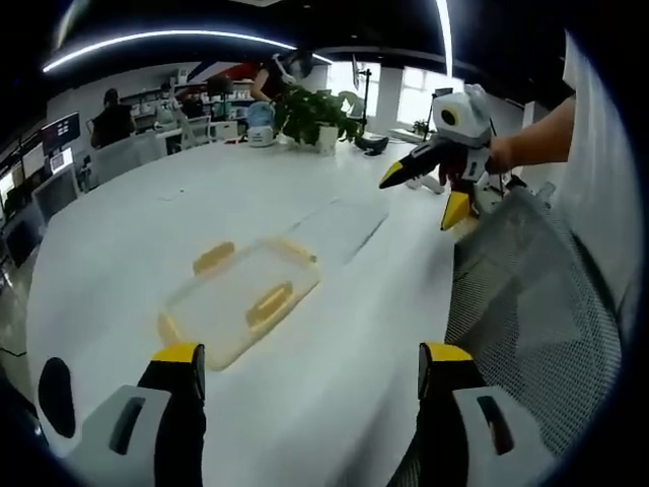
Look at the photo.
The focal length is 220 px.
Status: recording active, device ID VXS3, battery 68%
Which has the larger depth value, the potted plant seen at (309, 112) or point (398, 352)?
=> potted plant seen at (309, 112)
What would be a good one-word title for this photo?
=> Workspace
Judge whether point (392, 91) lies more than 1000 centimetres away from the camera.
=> no
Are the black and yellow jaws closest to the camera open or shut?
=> Wide open
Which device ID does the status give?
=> The device ID is VXS3.
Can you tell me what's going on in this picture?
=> A fisheye view from a gripper shows a white table with a clear, yellow-trimmed container part on it, another gripper held by someone's hand at the right, and people in an office behind.
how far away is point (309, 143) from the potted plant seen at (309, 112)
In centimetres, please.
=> 13.9
